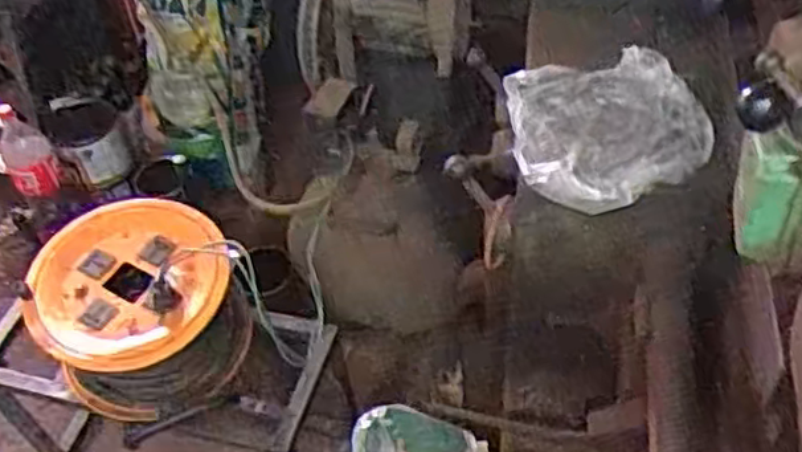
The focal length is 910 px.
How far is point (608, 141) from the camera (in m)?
0.949
